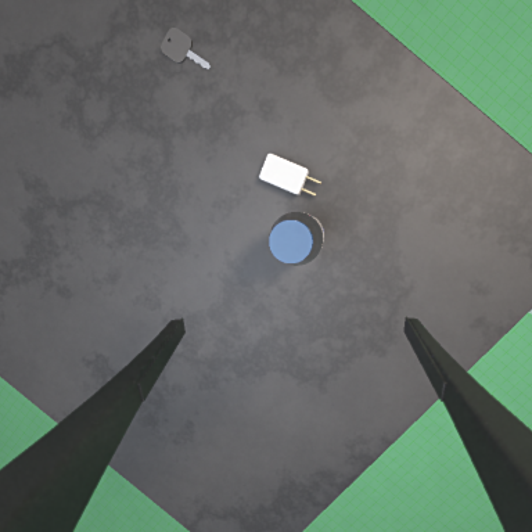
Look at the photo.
From the tips of the fingers, how far is it to the bottle, in centimeters? Reply in plain English. Answer: Straight-line range from the fingertips to the bottle: 10.3 cm.
move needed by the fingertips to reach the charger, gripper frame
Measure in centimeters. Reply in plain English. Answer: Along the gripper's own axes, the charger is offset from the fingertips by 1.2 cm left, 3.5 cm up and 21.8 cm forward.
which way to nudge the arm for the key, left or right
Reply in plain English. Answer: From the hand's current position, the key is to the left.
Robot self-check: advance 14 cm in gripper direction; still short of the key? Return a boolean. Answer: True
how far do the fingers have to go forward to get to the point at (3, 123)
Measure in centimeters. Reply in plain English. Answer: The remaining forward travel before the fingers are even with the point at (3, 123) is 27.6 cm.
How far is it, along the gripper's heading, from the fingertips to the point at (135, 139), in centimeters? Reply in plain English. Answer: Ignoring sideways offset, the point at (135, 139) is ahead of the fingertips along the gripper's axis by 25.9 cm.
How far does the TCP still need to travel forward to reach the level of the point at (338, 205), in centimeters? Reply in plain English. Answer: Measured along the approach axis, the fingertips are short of the point at (338, 205) by 22.4 cm.
Which way is the point at (3, 123) from the gripper, left or right? Reply in plain English. Answer: To reach the point at (3, 123), the hand has to go left.
